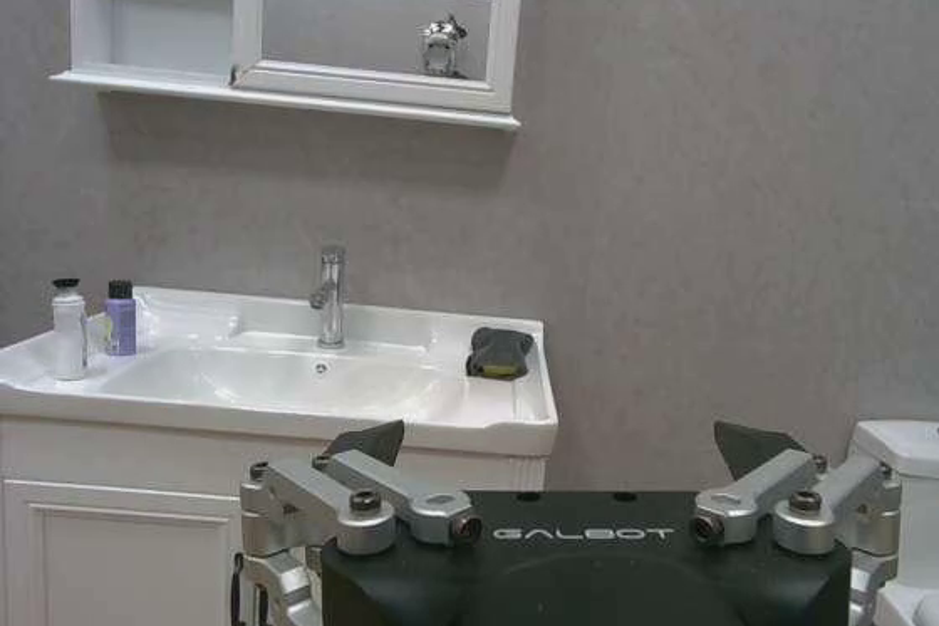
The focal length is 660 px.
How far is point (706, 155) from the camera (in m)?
1.184
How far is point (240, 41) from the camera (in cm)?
105.0
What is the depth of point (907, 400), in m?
1.266
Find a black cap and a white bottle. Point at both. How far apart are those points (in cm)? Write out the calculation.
Black cap: at (121, 287), depth ≈ 101.2 cm
White bottle: at (69, 304), depth ≈ 89.2 cm
Offset across the image ≈ 2.2 cm
Depth offset = 101.2 - 89.2 = 12.0 cm
Total distance = sqrt(offset across the image^2 + depth offset^2) = sqrt(2.2^2 + 12.0^2) = 12.2 cm
